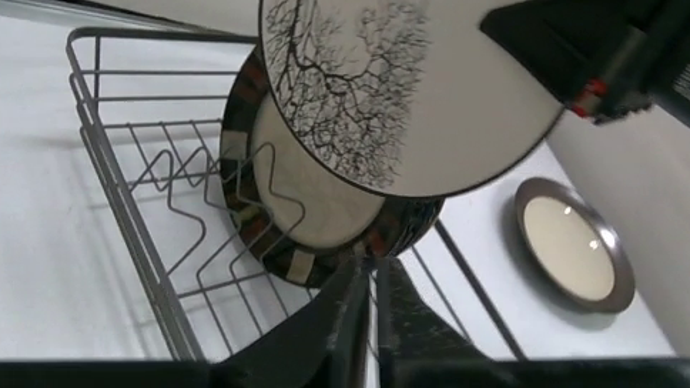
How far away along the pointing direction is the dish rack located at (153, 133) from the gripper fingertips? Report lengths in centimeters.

30.6cm.

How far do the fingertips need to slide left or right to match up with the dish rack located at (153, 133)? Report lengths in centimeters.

Left 22.2cm.

